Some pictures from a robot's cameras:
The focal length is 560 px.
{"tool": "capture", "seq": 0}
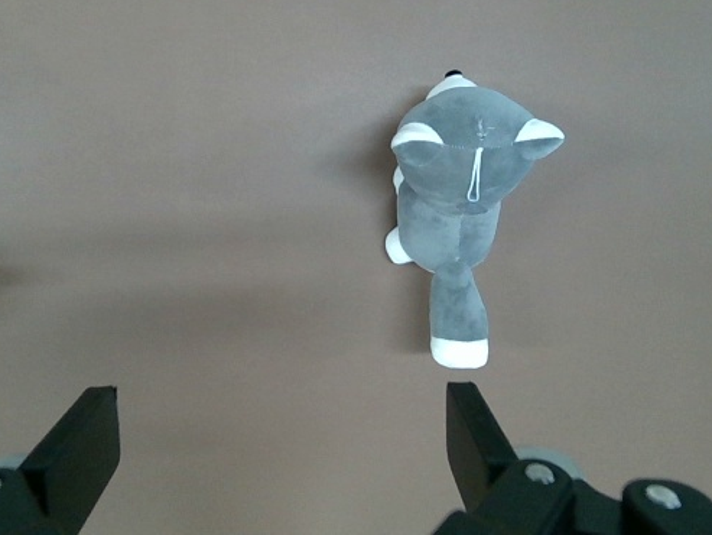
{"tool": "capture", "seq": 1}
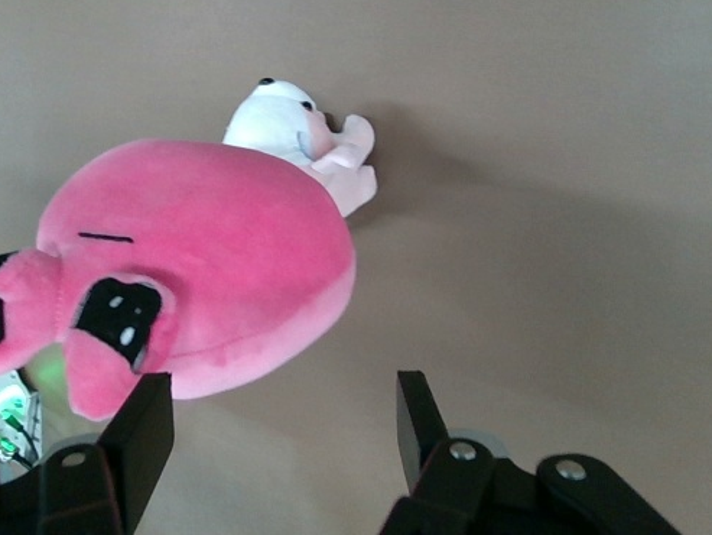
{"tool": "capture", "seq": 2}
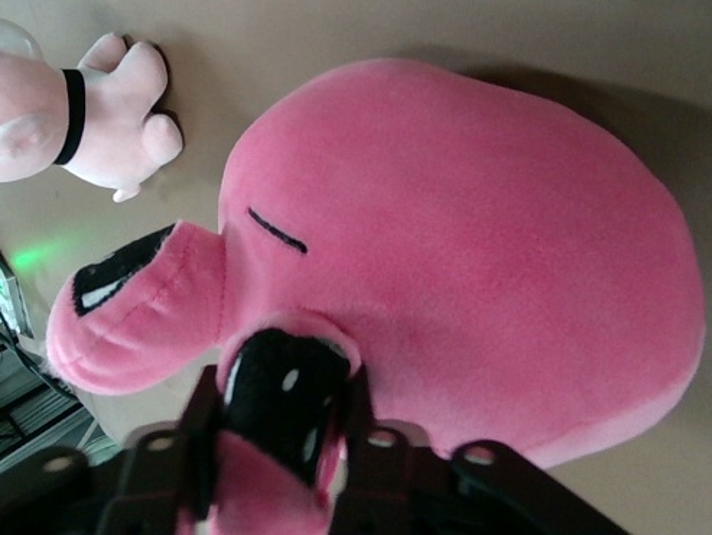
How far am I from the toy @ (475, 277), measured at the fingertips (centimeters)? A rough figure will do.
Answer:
7 cm
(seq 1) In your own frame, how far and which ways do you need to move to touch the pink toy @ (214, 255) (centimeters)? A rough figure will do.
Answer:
4 cm left, 2 cm up, 10 cm forward
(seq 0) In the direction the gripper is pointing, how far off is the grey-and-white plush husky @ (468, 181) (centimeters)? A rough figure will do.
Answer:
30 cm
